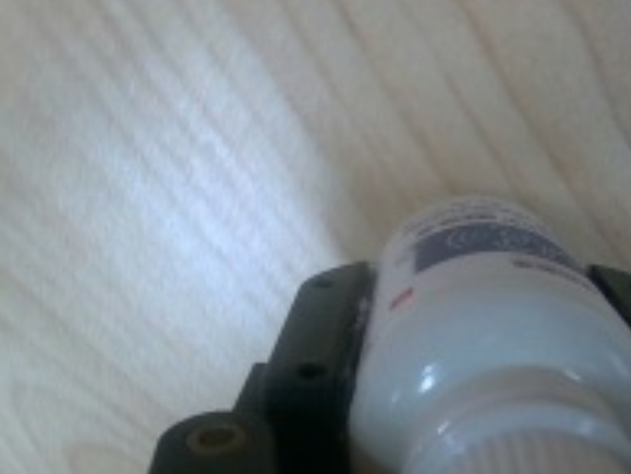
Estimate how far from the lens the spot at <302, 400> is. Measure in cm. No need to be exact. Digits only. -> 8
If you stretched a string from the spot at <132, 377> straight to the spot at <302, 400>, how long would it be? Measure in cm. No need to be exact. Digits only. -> 6
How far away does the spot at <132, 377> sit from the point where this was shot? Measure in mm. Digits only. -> 129
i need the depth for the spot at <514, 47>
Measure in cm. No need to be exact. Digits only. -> 11
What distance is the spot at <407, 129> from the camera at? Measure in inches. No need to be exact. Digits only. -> 4
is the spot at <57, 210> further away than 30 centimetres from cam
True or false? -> False
